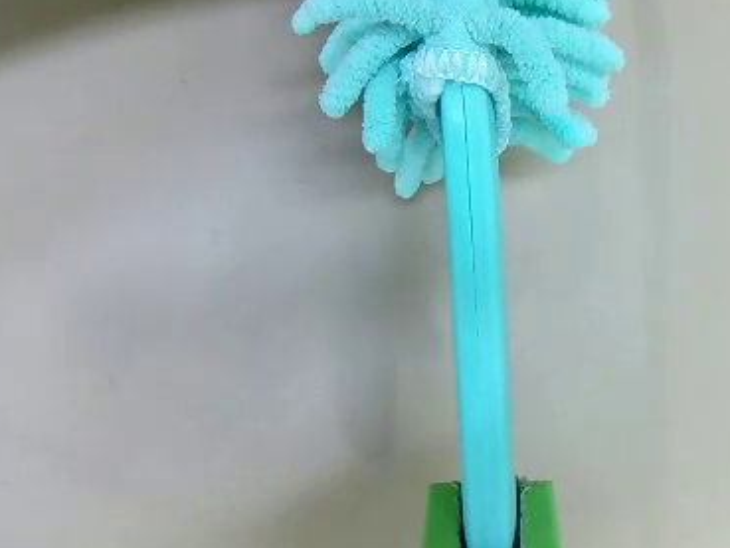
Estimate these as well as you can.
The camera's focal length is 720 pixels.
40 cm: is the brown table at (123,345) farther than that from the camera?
No.
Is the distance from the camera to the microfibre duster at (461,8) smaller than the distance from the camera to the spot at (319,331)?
Yes.
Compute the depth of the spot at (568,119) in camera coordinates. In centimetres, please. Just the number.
14.5
